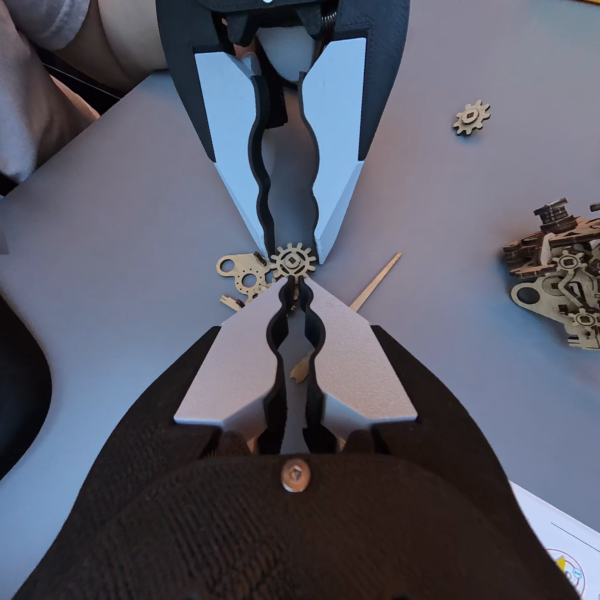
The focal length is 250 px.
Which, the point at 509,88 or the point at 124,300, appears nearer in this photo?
the point at 124,300

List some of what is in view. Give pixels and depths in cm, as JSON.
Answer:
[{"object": "loose gear", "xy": [472, 117], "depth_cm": 18.2}, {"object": "plate", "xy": [242, 272], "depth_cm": 17.2}]

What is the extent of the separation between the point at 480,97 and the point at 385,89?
171mm

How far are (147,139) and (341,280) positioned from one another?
218mm

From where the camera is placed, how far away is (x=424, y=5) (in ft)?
0.802

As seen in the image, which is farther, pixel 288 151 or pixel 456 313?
pixel 288 151

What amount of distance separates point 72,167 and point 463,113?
1.074ft

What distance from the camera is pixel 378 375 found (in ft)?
0.249

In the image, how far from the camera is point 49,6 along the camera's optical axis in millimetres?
210

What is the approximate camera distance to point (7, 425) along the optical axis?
143 millimetres

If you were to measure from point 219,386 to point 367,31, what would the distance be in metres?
0.133

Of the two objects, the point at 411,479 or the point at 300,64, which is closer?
the point at 411,479

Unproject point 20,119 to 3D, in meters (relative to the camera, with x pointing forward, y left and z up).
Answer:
(0.212, 0.235, 0.152)

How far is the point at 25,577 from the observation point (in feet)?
0.429

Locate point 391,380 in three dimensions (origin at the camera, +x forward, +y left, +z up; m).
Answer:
(0.075, -0.027, -0.024)

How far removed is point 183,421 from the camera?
0.064 meters

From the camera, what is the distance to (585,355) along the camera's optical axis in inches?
5.41

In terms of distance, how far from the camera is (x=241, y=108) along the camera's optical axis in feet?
0.369
